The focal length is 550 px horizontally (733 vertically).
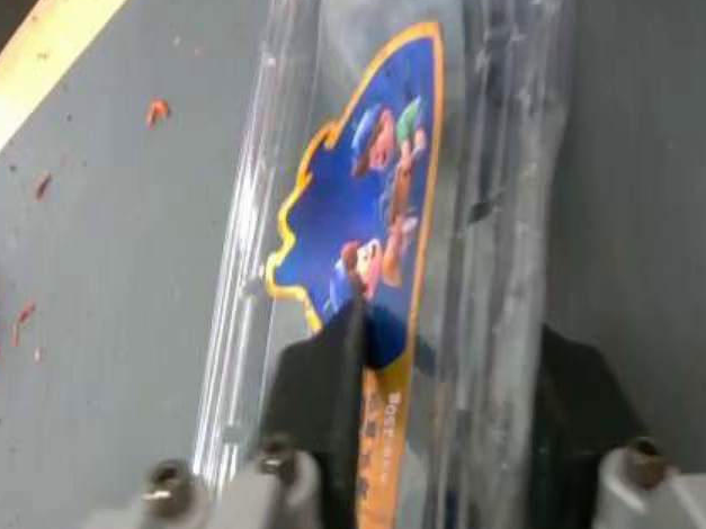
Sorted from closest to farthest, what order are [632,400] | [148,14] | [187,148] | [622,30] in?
[632,400] < [622,30] < [187,148] < [148,14]

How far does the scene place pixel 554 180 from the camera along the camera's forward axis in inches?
5.30

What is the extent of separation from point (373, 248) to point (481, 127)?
0.033 meters

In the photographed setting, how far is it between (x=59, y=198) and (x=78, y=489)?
169 mm

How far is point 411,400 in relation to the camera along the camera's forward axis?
11.4 centimetres

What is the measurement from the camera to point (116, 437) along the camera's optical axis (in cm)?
24.1

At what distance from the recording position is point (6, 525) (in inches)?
10.95

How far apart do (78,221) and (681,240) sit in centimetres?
32.0

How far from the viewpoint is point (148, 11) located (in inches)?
14.27

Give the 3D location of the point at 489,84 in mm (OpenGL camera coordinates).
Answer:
(33, 32, -132)

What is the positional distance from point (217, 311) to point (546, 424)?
0.499ft

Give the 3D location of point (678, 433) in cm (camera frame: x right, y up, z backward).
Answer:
(6.8, -2.7, -10.8)

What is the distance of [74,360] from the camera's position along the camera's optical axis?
28.4 cm

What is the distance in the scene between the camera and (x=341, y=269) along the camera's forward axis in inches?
5.42

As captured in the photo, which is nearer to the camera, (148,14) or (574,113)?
(574,113)

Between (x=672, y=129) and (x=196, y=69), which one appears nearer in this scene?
(x=672, y=129)

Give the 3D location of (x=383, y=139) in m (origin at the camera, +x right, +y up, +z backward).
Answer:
(0.008, 0.024, -0.141)

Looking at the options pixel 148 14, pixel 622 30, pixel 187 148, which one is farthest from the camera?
pixel 148 14

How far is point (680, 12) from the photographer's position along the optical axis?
0.136 m

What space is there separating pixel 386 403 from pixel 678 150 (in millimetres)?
83

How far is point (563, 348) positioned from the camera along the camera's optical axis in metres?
0.103

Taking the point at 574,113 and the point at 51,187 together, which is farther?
the point at 51,187

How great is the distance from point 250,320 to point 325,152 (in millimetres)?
54
